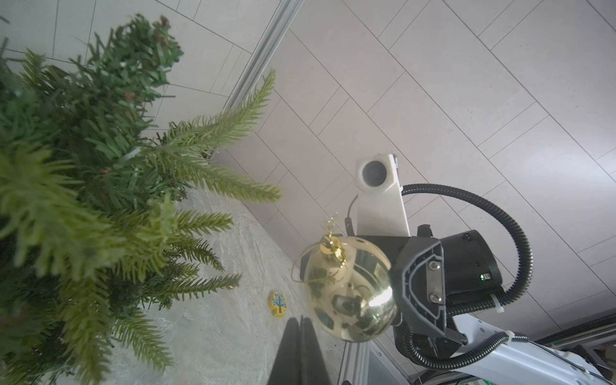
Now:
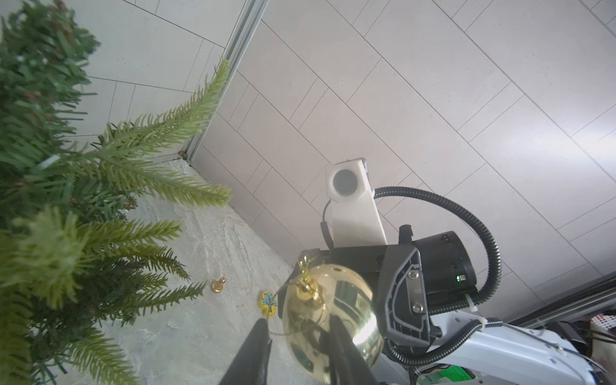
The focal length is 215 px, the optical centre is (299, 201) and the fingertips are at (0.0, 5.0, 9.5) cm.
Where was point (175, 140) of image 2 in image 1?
[228, 140]
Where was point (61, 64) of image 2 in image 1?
[154, 70]
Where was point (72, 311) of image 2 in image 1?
[121, 290]
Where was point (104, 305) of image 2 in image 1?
[146, 288]
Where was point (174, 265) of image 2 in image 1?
[209, 256]
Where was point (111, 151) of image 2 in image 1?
[173, 147]
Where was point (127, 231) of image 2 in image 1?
[185, 220]
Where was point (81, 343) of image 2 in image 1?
[125, 321]
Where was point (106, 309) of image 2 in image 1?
[149, 292]
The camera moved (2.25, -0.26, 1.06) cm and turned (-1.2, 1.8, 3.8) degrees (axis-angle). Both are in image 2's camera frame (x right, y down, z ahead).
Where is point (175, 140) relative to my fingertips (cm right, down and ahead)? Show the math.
Match in image 1: (228, 140)
Lens distortion: small
Corrected for the turn = (228, 140) rotated by (1.2, -1.8, -3.8) degrees = (216, 140)
Parallax in x = 216 - 175 = 41 px
Pixels from centre = 216 - 299 = -83 px
Depth = (focal length × move right - pixels from centre × move ahead) / parallax = (215 × 2.25 - (-83) × 1.06) / 41 = (483.75 - (-87.98)) / 41 = 571.73 / 41 = 13.9 cm
Right of the camera ≈ -7.9 cm
Down from the camera ≈ -3.7 cm
From the fingertips = (right, down, depth) - fingertips = (-7.9, -3.7, 13.9) - (0.0, 5.0, 9.5) = (-7.9, -8.7, 4.4) cm
Between the fingers? no
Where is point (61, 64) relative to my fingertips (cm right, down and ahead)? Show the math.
Match in image 1: (154, 70)
Lens distortion: small
Corrected for the turn = (154, 70) rotated by (1.2, -1.8, -3.8) degrees = (133, 71)
Parallax in x = 133 - 61 = 72 px
Pixels from centre = 133 - 299 = -166 px
Depth = (focal length × move right - pixels from centre × move ahead) / parallax = (215 × 2.25 - (-166) × 1.06) / 72 = (483.75 - (-175.96)) / 72 = 659.71 / 72 = 9.2 cm
Right of the camera ≈ -10.1 cm
Down from the camera ≈ -5.5 cm
From the fingertips = (right, down, depth) - fingertips = (-10.1, -5.5, 9.2) - (0.0, 5.0, 9.5) = (-10.1, -10.5, -0.3) cm
Between the fingers? no
